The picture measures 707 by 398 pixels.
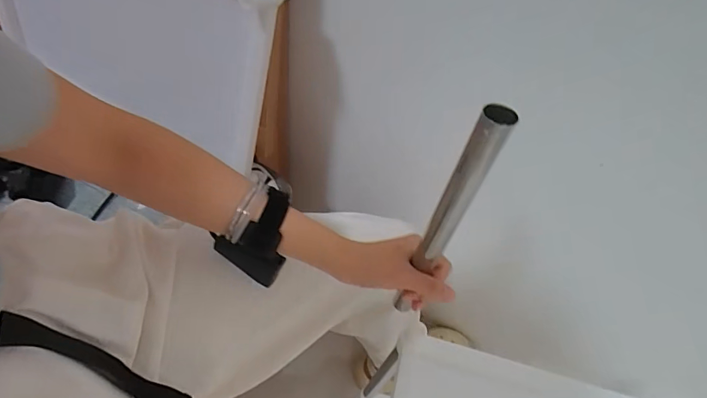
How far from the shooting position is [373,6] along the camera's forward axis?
547 millimetres

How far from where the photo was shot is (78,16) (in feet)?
1.843

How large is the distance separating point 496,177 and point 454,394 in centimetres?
26.7

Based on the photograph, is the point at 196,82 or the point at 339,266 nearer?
the point at 339,266

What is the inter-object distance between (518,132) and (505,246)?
17.2 centimetres

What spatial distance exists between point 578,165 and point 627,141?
54 mm

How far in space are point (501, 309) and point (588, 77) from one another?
350 mm

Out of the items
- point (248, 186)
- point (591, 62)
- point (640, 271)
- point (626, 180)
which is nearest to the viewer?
point (248, 186)

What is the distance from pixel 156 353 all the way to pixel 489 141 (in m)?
0.355

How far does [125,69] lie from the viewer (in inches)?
24.21

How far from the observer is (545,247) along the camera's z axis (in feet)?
1.904

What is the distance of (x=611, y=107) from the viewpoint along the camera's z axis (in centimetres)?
46.0

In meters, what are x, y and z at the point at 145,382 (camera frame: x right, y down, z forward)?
(-0.201, 0.177, 0.390)

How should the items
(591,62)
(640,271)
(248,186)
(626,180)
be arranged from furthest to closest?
(640,271)
(626,180)
(591,62)
(248,186)

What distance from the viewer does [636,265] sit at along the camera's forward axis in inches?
22.65

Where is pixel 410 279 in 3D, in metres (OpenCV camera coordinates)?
(0.051, 0.073, 0.375)

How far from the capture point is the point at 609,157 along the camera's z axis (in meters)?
0.503

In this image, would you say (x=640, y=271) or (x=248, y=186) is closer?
(x=248, y=186)

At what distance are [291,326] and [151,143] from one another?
0.250m

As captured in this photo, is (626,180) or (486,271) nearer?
(626,180)

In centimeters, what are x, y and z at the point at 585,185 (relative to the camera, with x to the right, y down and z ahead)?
(29.1, -1.6, 53.0)

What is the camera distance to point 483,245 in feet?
1.937

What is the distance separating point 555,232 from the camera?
568mm
